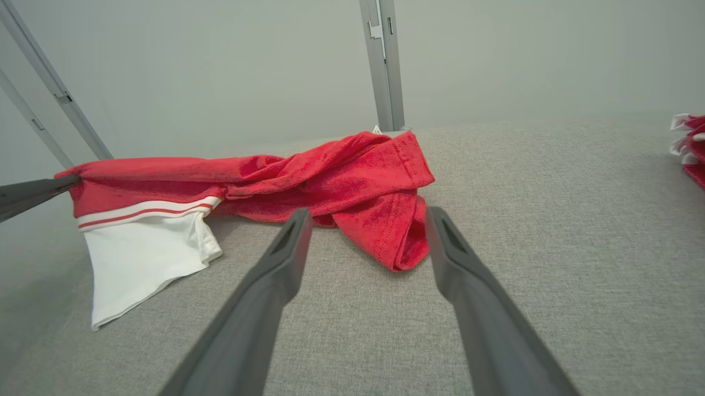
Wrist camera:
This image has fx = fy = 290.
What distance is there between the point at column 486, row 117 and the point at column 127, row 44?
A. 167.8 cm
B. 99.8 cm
B
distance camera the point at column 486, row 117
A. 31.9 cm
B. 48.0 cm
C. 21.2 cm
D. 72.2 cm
D
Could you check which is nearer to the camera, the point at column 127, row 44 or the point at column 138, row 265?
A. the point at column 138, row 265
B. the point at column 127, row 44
A
